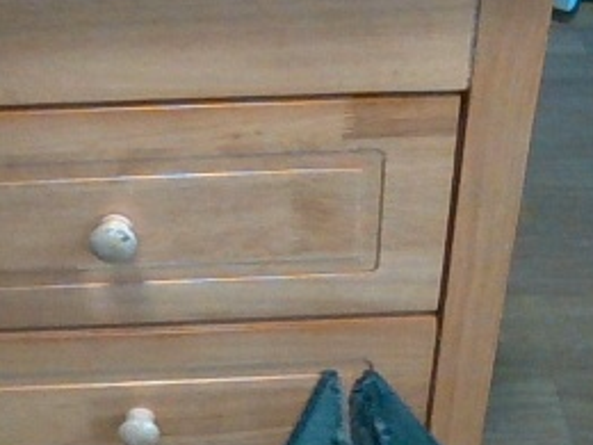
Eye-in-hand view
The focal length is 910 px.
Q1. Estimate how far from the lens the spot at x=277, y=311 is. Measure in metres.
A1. 0.538 m

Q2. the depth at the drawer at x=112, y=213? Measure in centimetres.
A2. 49.0 cm

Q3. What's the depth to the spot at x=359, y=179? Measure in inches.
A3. 19.3 in

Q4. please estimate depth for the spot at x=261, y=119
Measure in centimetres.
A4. 46.4 cm

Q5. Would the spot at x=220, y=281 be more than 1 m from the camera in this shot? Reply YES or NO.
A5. NO

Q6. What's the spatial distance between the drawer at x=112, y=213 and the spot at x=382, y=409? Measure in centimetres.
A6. 41.4 cm

